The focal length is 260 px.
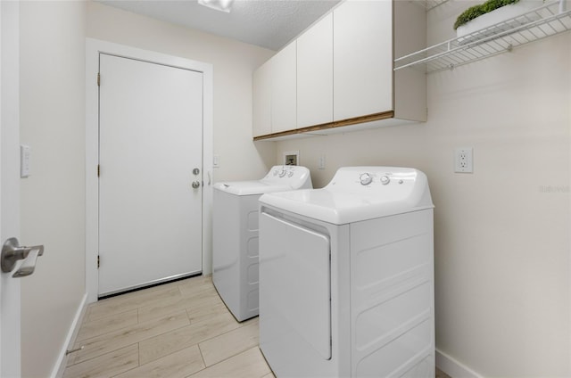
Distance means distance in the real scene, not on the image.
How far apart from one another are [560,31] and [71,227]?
2.56m

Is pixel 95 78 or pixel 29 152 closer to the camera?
pixel 29 152

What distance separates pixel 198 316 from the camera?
74.2 inches

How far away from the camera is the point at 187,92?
2.40 meters

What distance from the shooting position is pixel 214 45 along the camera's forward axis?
2.52 m

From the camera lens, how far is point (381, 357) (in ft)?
3.56

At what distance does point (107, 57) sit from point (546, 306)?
306 centimetres

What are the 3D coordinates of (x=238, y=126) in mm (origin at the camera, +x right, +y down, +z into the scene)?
(-475, -638, 2676)

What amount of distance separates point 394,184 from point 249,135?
1761 mm

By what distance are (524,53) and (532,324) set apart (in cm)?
114

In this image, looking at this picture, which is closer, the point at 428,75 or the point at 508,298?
the point at 508,298

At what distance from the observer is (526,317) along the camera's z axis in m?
1.13

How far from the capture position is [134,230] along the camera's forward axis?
2230mm

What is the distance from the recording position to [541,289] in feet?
3.58

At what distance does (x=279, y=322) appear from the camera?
1.31m

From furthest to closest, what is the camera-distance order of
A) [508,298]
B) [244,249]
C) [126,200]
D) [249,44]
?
[249,44]
[126,200]
[244,249]
[508,298]

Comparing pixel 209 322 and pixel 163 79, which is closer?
pixel 209 322

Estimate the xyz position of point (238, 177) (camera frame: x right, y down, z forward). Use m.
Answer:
(-0.48, -0.11, 2.71)

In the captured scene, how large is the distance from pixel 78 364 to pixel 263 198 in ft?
4.45

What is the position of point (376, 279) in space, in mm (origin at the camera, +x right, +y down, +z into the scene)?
(368, 364, 1060)

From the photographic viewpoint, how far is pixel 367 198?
137 centimetres

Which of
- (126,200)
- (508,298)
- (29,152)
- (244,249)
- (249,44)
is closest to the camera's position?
(29,152)

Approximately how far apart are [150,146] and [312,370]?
205 cm
